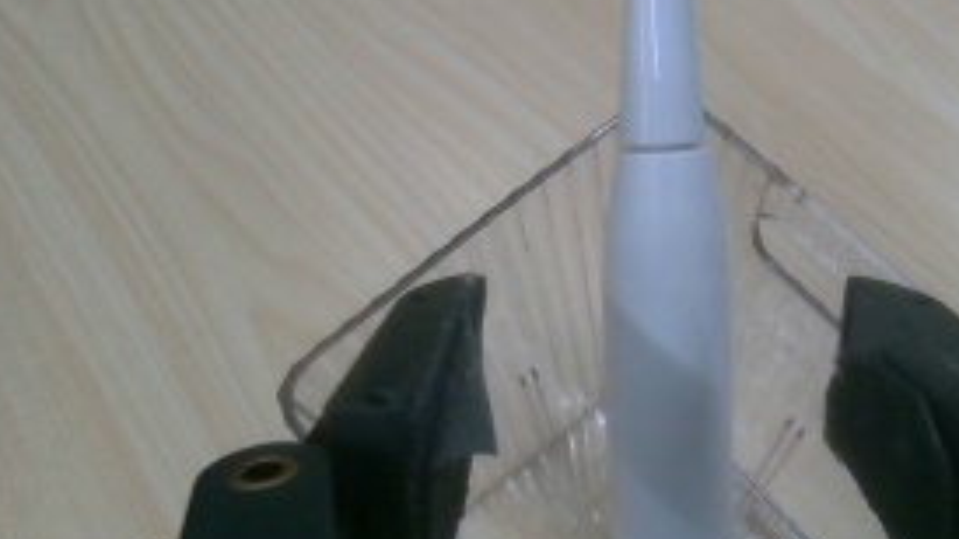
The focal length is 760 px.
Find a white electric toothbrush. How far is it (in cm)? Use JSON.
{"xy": [663, 369], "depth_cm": 13.3}
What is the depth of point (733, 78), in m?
0.294
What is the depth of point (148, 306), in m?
0.256
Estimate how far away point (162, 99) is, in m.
0.301
